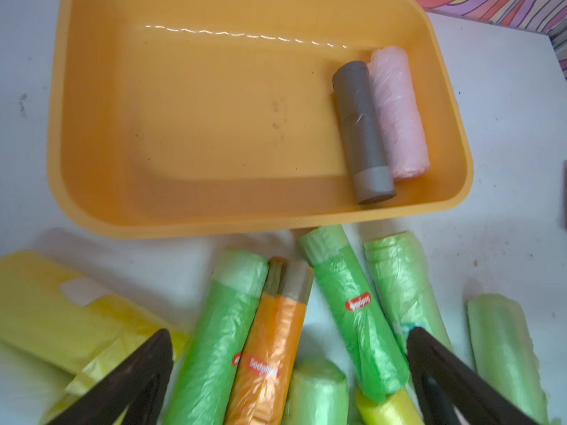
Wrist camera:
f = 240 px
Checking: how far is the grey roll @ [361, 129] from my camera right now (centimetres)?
25.3

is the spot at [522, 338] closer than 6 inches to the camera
no

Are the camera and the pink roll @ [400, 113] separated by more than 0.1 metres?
yes

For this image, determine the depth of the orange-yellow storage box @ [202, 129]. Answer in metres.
0.251

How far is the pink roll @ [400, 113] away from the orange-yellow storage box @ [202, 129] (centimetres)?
21.9

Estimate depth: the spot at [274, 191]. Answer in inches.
10.0

